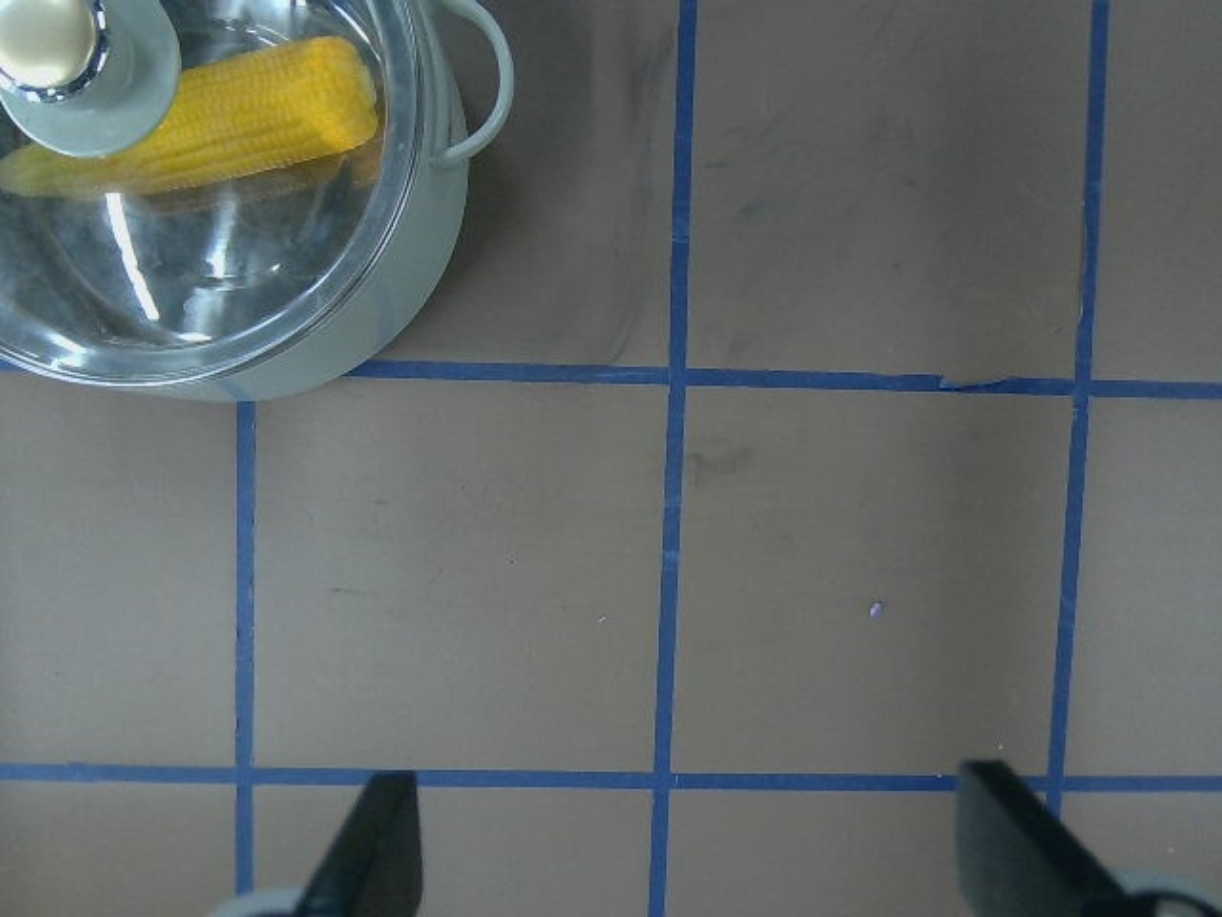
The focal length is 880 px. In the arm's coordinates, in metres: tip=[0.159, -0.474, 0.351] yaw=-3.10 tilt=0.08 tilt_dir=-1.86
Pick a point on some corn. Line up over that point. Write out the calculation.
Corn: pixel (291, 104)
Going straight down, the gripper lands at: (623, 548)
Gap right in the image ≈ -0.149 m
Gap up in the image ≈ 0.215 m
Image right, in the arm's axes = (cos(yaw), sin(yaw)) = (cos(-3.10), sin(-3.10)) = (-0.999, -0.042)
Image up, in the arm's axes = (-sin(yaw), cos(yaw)) = (0.042, -0.999)
Move = gap right × image right + gap up × image up = -0.149 × (-0.999, -0.042) + 0.215 × (0.042, -0.999) = (0.158, -0.209) m
Target = tip + move = (0.159, -0.474) + (0.158, -0.209) = (0.317, -0.683) m
Distance to move = √(0.158² + (-0.209)²) = 0.262 m
Already lined up (within 0.02 m)? 0.262 ≥ 0.02, so no
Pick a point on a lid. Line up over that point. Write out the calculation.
Lid: pixel (128, 287)
Going straight down, the gripper lands at: (623, 548)
Gap right in the image ≈ -0.240 m
Gap up in the image ≈ 0.140 m
Image right, in the arm's axes = (cos(yaw), sin(yaw)) = (cos(-3.10), sin(-3.10)) = (-0.999, -0.042)
Image up, in the arm's axes = (-sin(yaw), cos(yaw)) = (0.042, -0.999)
Move = gap right × image right + gap up × image up = -0.240 × (-0.999, -0.042) + 0.140 × (0.042, -0.999) = (0.246, -0.130) m
Target = tip + move = (0.159, -0.474) + (0.246, -0.130) = (0.405, -0.604) m
Distance to move = √(0.246² + (-0.130)²) = 0.278 m
Already lined up (within 0.02 m)? 0.278 ≥ 0.02, so no
